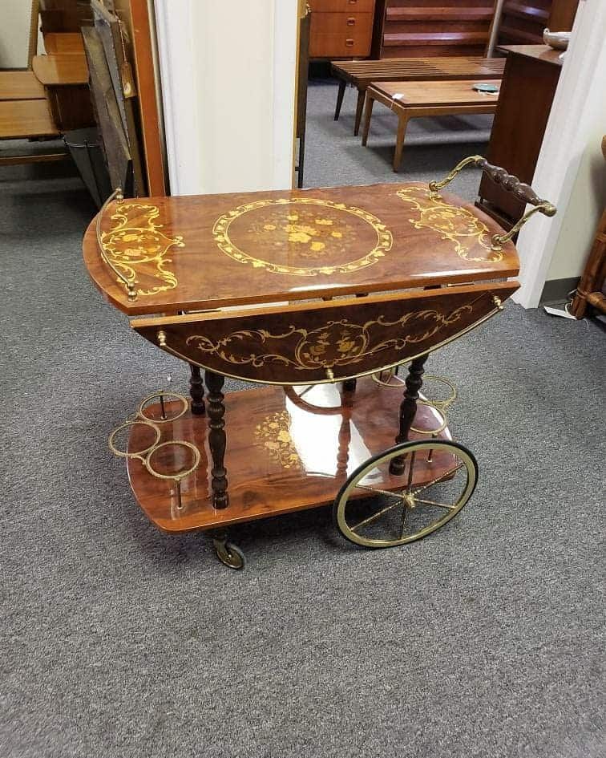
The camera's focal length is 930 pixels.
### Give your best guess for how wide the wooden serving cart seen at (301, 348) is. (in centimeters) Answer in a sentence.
The estimated width of the wooden serving cart seen at (301, 348) is 85.6 cm.

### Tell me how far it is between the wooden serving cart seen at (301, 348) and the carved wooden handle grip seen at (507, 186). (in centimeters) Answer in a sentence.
The distance separating the wooden serving cart seen at (301, 348) and the carved wooden handle grip seen at (507, 186) is roughly 46.2 cm.

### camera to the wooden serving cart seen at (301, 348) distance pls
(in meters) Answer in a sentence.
The wooden serving cart seen at (301, 348) is at a depth of 1.498 m.

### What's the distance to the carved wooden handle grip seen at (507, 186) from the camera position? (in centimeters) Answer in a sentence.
The carved wooden handle grip seen at (507, 186) has a depth from the camera of 160.2 cm.

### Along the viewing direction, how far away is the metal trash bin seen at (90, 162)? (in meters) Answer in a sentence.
In camera coordinates, the metal trash bin seen at (90, 162) has a depth of 2.785 m.

